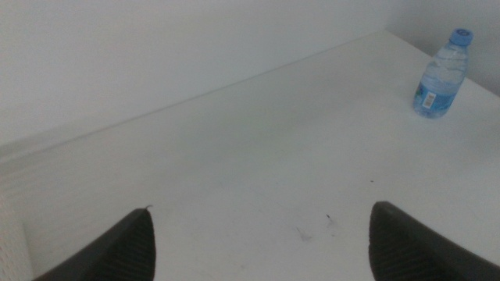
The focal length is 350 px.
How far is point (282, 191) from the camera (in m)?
0.56
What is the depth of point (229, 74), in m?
0.73
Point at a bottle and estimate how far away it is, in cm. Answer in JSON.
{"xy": [443, 76], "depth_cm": 59.8}
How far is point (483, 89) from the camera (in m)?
0.73
